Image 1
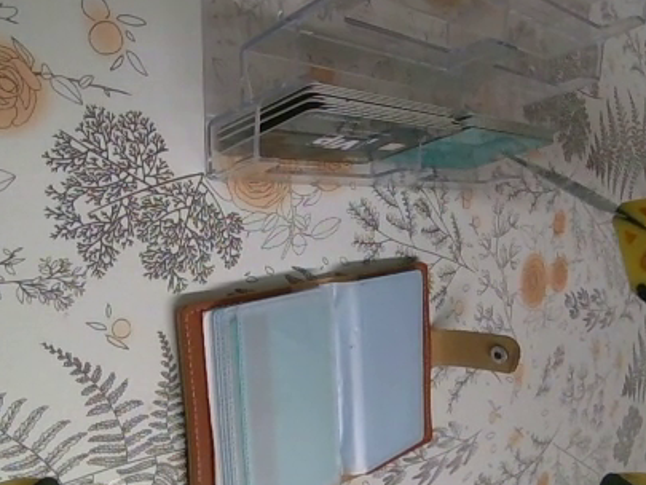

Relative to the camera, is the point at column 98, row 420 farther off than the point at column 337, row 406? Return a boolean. False
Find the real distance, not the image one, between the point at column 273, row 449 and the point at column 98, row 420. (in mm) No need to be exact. 78 mm
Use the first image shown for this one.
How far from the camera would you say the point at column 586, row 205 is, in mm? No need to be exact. 505 mm
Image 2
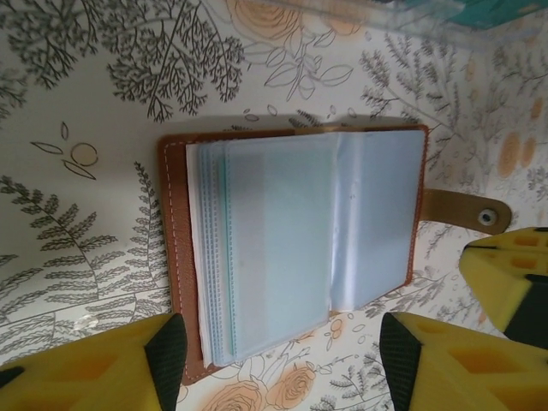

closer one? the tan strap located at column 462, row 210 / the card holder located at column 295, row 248 The card holder
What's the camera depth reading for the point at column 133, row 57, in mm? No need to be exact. 105 mm
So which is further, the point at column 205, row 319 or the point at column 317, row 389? The point at column 317, row 389
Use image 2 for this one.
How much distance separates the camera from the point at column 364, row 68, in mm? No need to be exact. 163 mm
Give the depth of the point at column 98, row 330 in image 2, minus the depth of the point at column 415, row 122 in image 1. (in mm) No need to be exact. -131 mm
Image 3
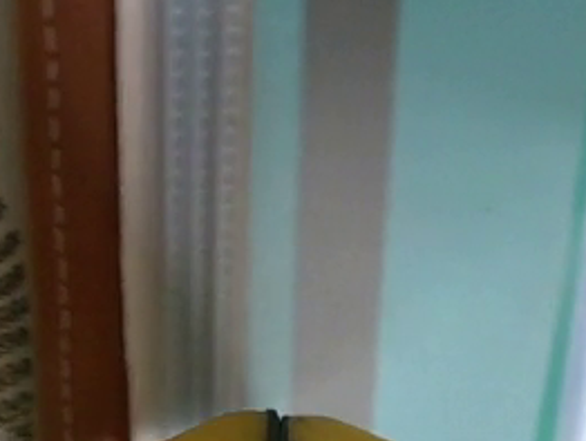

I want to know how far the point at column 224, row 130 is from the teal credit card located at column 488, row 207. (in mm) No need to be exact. 39 mm
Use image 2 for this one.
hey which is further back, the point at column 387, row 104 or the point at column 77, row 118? The point at column 387, row 104
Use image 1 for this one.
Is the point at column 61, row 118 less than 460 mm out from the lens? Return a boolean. True
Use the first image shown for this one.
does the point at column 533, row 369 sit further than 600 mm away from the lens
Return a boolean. False
